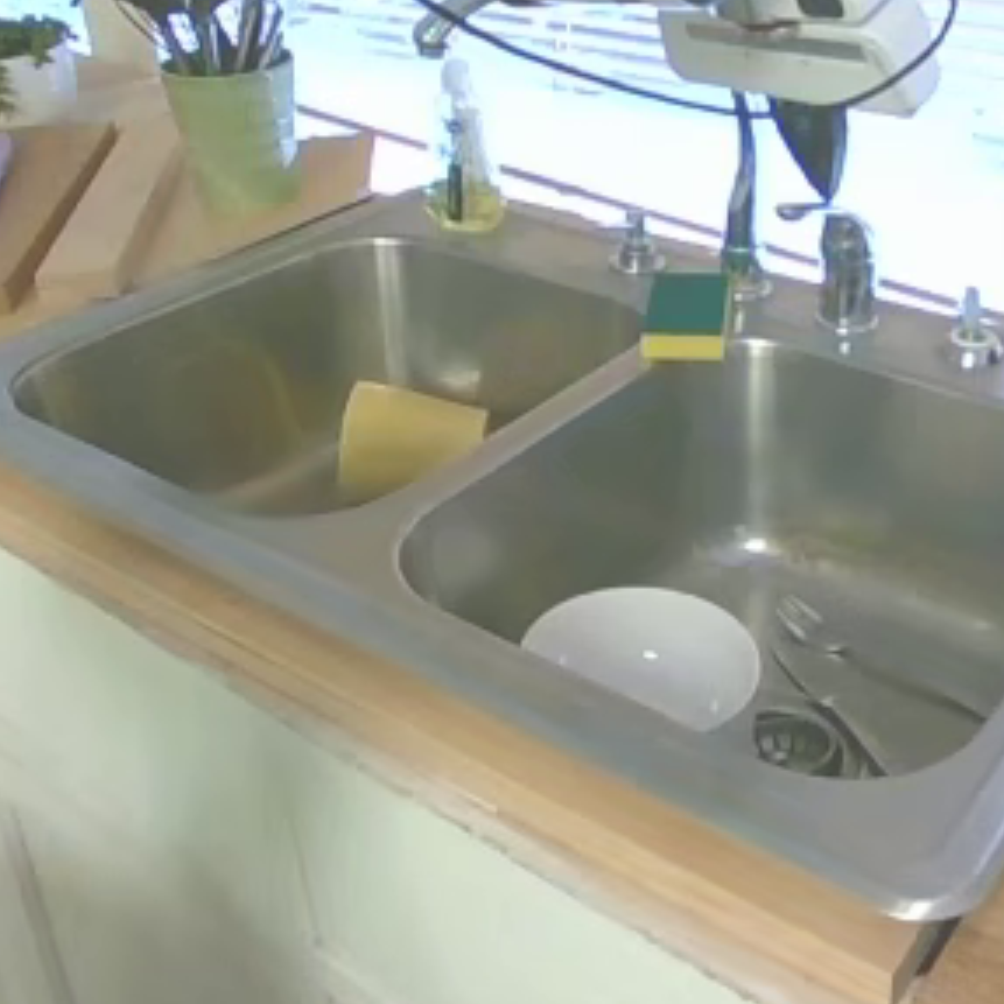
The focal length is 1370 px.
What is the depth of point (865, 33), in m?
0.808
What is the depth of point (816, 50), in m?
0.859
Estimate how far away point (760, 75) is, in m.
0.904
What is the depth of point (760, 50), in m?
0.888
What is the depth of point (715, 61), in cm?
92.3
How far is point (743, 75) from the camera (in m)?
0.915
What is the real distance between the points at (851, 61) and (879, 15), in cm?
4.1
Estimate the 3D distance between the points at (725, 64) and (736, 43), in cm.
2.3
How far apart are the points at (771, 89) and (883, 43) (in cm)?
11.7
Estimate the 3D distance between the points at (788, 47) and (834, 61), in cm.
3.6
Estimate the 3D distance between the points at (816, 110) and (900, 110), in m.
0.077
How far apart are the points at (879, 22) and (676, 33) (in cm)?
17.0
